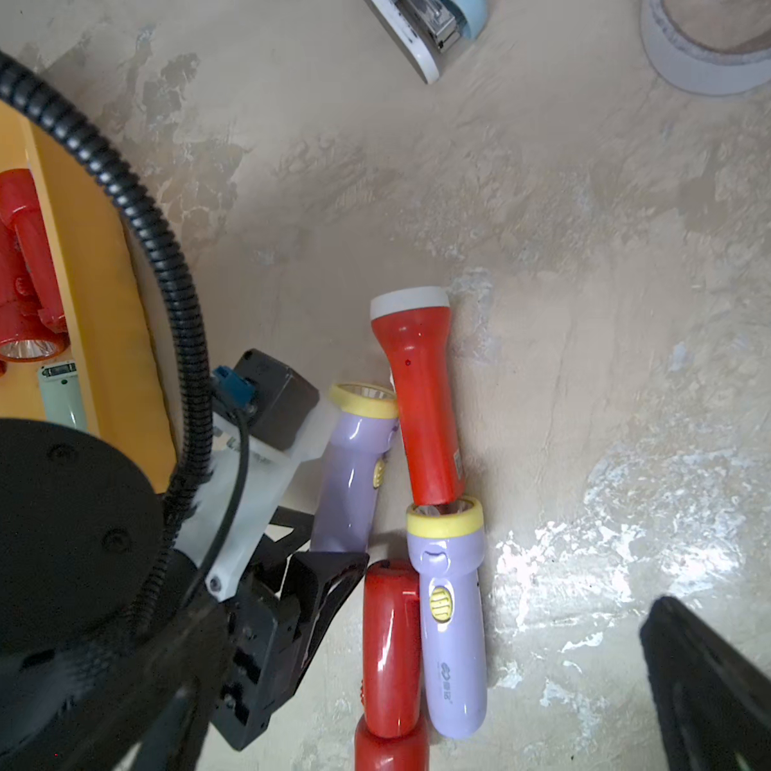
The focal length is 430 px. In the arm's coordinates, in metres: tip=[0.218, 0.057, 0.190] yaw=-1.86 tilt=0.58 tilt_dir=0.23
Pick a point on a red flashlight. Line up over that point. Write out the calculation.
Red flashlight: pixel (393, 653)
Where the gripper would land: (529, 481)
Error right in the picture ≈ -0.078 m
Error up in the picture ≈ -0.097 m
Picture right, in the arm's axes = (cos(yaw), sin(yaw)) = (cos(-1.86), sin(-1.86)) = (-0.285, -0.958)
Picture up, in the arm's axes = (-sin(yaw), cos(yaw)) = (0.958, -0.285)
Move = error right × picture right + error up × picture up = -0.078 × (-0.285, -0.958) + (-0.097) × (0.958, -0.285) = (-0.071, 0.102) m
Target = tip + move = (0.218, 0.057) + (-0.071, 0.102) = (0.147, 0.159) m
Distance to move = √((-0.071)² + 0.102²) = 0.124 m
Lined up before the move (within 0.02 m)? 0.124 ≥ 0.02, so no
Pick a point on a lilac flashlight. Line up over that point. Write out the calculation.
Lilac flashlight: pixel (450, 620)
Where the gripper would land: (529, 481)
Error right in the picture ≈ -0.040 m
Error up in the picture ≈ -0.068 m
Picture right, in the arm's axes = (cos(yaw), sin(yaw)) = (cos(-1.86), sin(-1.86)) = (-0.285, -0.958)
Picture up, in the arm's axes = (-sin(yaw), cos(yaw)) = (0.958, -0.285)
Move = error right × picture right + error up × picture up = -0.040 × (-0.285, -0.958) + (-0.068) × (0.958, -0.285) = (-0.054, 0.058) m
Target = tip + move = (0.218, 0.057) + (-0.054, 0.058) = (0.164, 0.115) m
Distance to move = √((-0.054)² + 0.058²) = 0.079 m
Lined up before the move (within 0.02 m)? 0.079 ≥ 0.02, so no
